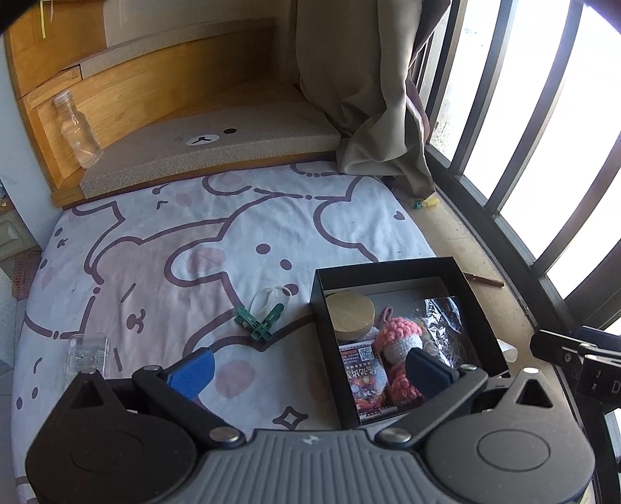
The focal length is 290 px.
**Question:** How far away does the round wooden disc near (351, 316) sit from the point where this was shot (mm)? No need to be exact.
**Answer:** The distance from the camera to the round wooden disc near (351, 316) comes out to 332 mm.

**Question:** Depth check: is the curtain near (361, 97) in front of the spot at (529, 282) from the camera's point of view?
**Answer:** no

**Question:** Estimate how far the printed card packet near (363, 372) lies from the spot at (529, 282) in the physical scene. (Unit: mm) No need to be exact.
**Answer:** The real-world distance between the spot at (529, 282) and the printed card packet near (363, 372) is approximately 334 mm.

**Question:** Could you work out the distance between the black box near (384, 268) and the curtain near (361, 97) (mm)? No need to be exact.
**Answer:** As the crow flies, the black box near (384, 268) to the curtain near (361, 97) is 425 mm.

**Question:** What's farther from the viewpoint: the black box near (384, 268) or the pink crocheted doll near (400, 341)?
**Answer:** Between the black box near (384, 268) and the pink crocheted doll near (400, 341), the object deeper in the scene is the black box.

